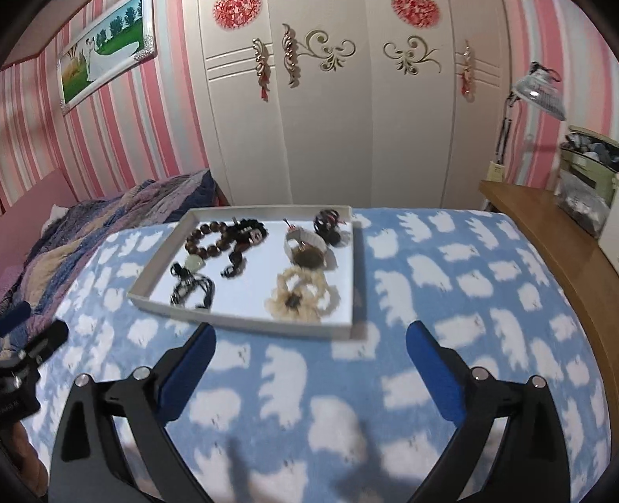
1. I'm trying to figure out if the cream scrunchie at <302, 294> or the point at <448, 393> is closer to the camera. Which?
The point at <448, 393> is nearer.
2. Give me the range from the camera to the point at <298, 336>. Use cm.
I'd estimate 28 cm.
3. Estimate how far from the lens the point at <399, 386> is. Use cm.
Close to 22 cm.
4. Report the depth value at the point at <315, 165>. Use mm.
It's 1106 mm away.
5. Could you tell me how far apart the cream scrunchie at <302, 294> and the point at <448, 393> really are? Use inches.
roughly 10 in
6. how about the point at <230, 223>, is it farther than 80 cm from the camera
no
